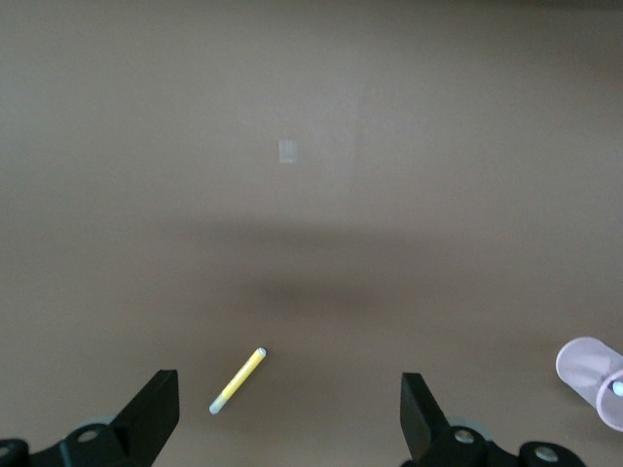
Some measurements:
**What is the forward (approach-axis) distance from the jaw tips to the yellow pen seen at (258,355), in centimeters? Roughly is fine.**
39 cm

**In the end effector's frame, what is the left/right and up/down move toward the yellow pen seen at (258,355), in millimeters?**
left: 75 mm and down: 150 mm

